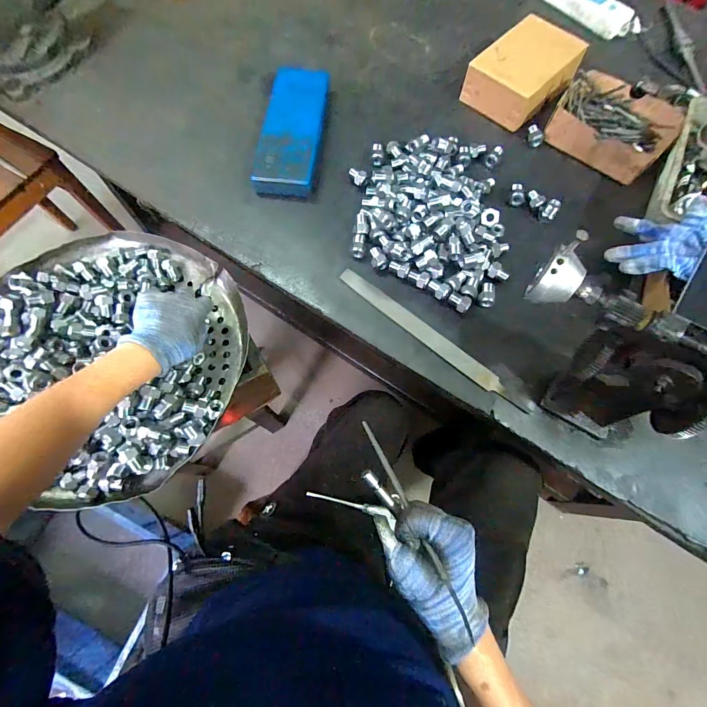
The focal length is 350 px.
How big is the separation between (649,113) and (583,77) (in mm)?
119

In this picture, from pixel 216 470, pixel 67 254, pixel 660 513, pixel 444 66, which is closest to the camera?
pixel 660 513

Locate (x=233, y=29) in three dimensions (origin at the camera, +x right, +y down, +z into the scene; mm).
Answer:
(-235, -634, 694)

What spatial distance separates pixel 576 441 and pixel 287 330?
804mm

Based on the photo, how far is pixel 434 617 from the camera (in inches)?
10.70

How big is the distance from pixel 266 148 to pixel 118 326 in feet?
1.120

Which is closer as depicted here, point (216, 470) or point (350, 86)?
point (350, 86)

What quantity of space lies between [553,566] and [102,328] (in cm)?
114.0

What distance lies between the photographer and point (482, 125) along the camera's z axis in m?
0.609

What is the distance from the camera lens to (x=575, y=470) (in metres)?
0.428

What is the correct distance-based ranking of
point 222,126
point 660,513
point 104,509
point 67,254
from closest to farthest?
point 660,513 → point 67,254 → point 222,126 → point 104,509

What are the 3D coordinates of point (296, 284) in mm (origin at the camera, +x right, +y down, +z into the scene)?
(-81, -99, 501)

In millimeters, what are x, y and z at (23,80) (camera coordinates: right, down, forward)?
(-564, -466, 599)

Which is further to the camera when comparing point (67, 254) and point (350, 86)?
point (350, 86)

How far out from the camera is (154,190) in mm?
563

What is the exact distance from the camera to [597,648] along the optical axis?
2.905 ft

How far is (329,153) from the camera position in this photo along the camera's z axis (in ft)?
1.885

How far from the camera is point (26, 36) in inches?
22.93

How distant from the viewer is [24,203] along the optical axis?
29.71 inches

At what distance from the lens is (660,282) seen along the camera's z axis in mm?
465

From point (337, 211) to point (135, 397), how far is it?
0.374 m

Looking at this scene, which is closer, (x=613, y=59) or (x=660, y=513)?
(x=660, y=513)

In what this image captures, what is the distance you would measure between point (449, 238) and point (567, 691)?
1.118 metres
